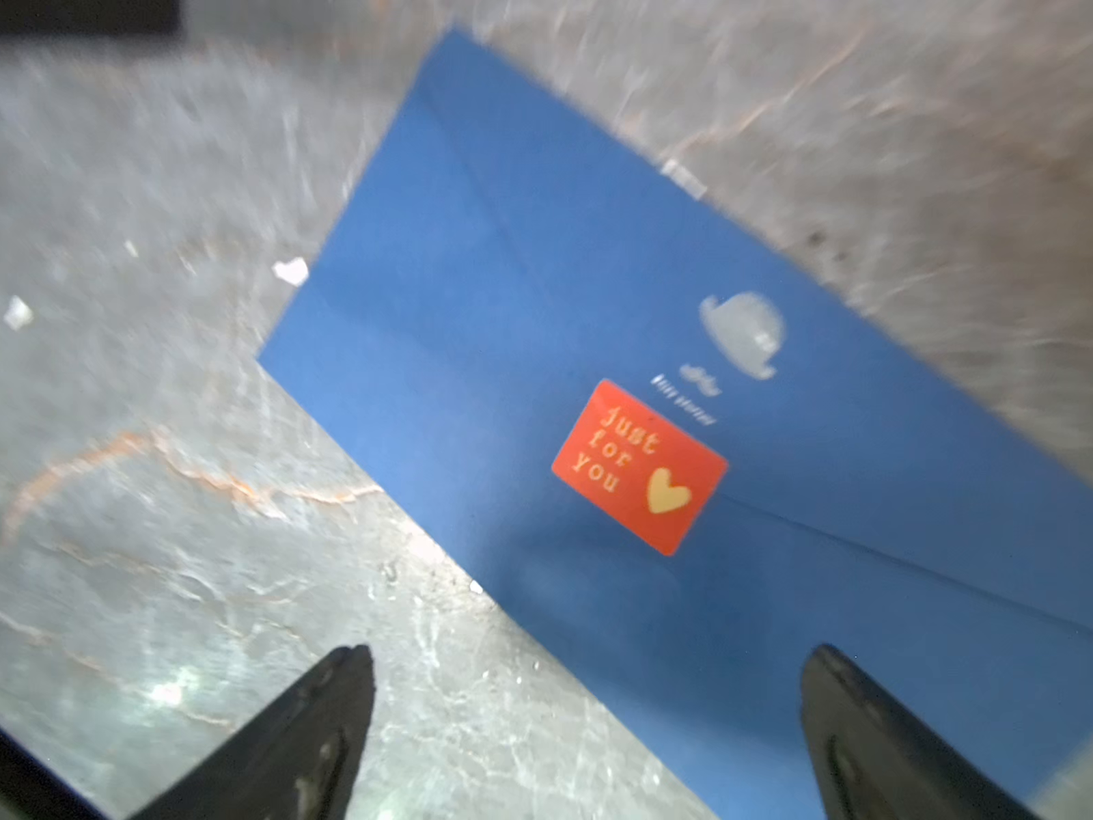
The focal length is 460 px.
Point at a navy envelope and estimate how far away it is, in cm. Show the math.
Pixel: (545, 298)
Edges: (334, 230), (1060, 766)
Apparent span = sqrt((1060 - 334)^2 + (766 - 230)^2) = 902 px
Real span: about 22.1 cm
Depth = focal length * real span / apparent span = 460 * 22.1 / 902 = 11.3 cm
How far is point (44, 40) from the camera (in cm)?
16.2
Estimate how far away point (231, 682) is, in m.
0.147
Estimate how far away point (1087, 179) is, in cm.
9.9
